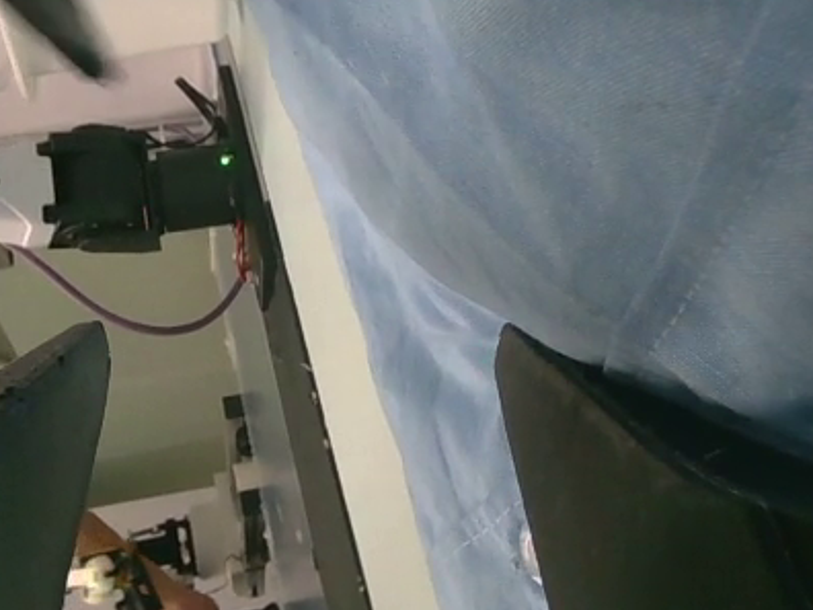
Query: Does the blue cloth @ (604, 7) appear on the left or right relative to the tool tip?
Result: right
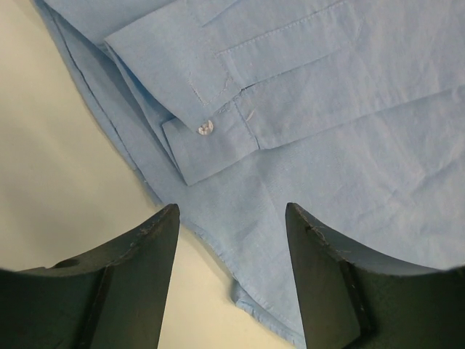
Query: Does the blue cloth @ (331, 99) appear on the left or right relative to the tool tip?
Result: right
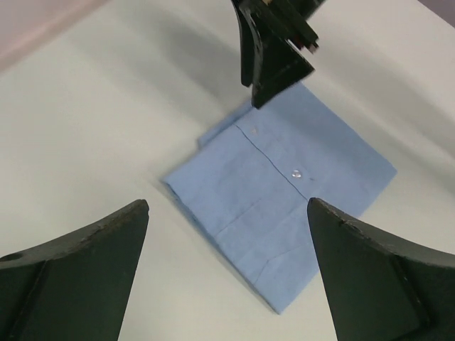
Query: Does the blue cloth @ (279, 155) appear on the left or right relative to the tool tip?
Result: right
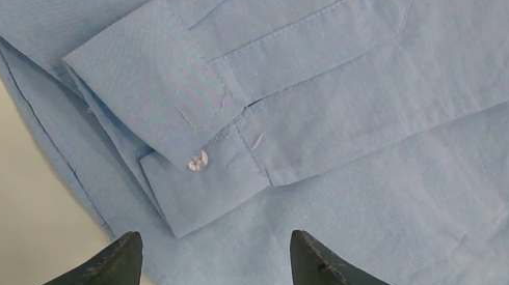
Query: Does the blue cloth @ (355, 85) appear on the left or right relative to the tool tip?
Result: right
